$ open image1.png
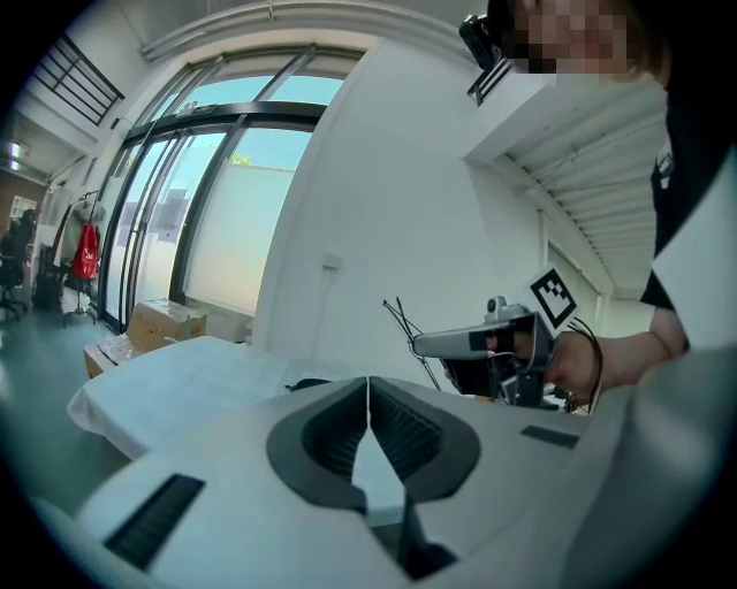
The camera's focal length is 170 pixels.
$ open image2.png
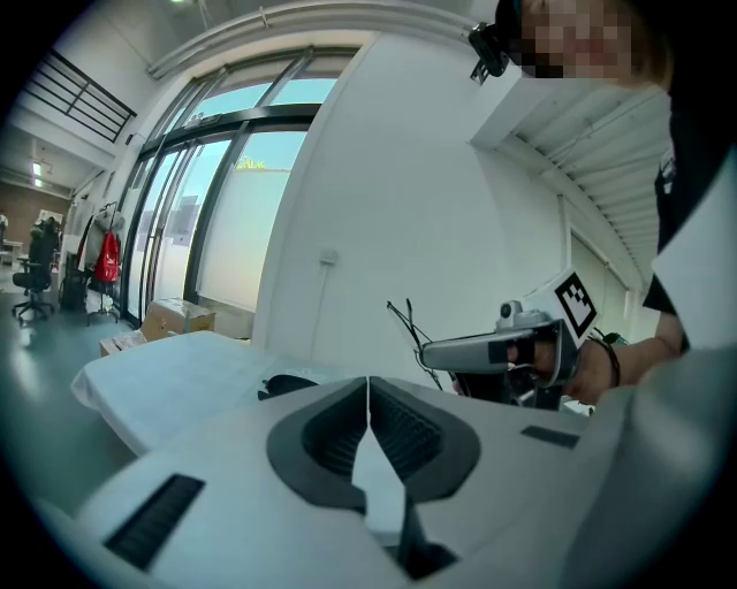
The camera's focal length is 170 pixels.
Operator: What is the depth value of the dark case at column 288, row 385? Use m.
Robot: 0.457 metres
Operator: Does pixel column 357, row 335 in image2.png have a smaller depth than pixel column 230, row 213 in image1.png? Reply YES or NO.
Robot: YES
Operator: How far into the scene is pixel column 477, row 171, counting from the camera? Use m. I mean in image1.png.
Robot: 1.182 metres
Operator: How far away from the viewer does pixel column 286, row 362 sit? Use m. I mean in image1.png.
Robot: 0.651 metres
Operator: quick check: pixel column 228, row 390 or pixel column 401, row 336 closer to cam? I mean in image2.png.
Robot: pixel column 228, row 390
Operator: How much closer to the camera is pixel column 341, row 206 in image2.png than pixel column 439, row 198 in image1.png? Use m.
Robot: 0.149 metres
